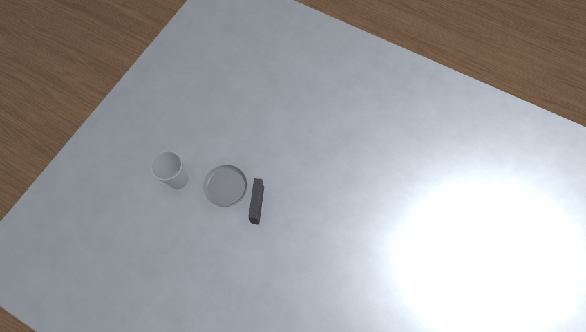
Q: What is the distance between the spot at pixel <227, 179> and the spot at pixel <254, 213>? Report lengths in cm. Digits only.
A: 15
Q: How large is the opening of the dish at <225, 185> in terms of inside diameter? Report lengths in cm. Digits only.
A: 11
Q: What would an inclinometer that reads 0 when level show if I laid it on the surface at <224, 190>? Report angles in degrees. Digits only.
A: 0
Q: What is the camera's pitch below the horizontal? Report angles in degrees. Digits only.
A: 69
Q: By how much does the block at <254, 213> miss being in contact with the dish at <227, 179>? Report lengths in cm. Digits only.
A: 2
